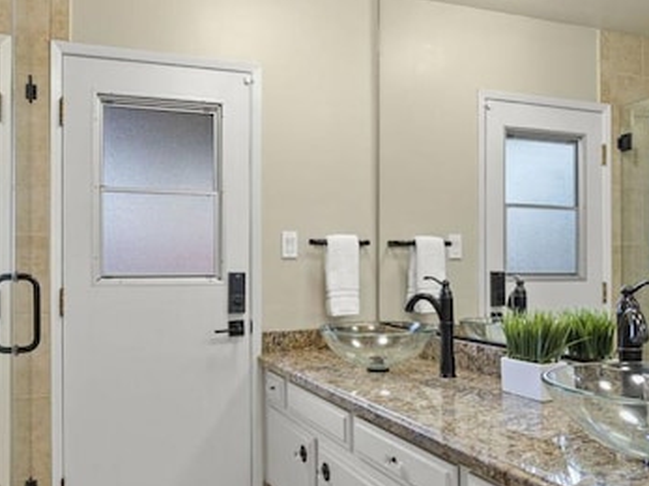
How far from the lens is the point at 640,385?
149 cm

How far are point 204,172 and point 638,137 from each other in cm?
162

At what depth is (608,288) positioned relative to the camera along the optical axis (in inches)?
68.9

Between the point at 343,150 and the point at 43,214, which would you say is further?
the point at 343,150

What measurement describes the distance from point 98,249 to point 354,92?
55.0 inches

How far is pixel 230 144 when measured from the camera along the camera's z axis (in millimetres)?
2575

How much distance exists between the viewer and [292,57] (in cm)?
273

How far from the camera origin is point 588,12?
1.90 metres

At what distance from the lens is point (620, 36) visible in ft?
5.77

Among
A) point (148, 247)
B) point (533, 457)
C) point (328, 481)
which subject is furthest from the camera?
point (148, 247)

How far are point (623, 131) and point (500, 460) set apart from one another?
39.8 inches

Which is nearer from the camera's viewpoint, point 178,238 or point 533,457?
point 533,457

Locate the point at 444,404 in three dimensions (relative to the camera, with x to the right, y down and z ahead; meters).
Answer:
(0.32, 0.45, 1.65)

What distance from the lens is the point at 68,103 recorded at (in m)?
2.31

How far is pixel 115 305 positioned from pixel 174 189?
21.8 inches

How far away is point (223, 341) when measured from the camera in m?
2.54

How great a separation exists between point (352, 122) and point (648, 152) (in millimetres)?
1445

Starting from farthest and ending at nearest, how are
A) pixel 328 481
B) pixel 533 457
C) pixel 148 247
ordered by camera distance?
pixel 148 247 → pixel 328 481 → pixel 533 457

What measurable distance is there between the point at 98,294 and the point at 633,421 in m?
1.93

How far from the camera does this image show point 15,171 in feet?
6.22

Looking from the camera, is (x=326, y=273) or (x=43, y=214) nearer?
(x=43, y=214)

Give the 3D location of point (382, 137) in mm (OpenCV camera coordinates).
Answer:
(263, -497, 2839)

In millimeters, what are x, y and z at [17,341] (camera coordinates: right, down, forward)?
(-1052, 336, 1905)
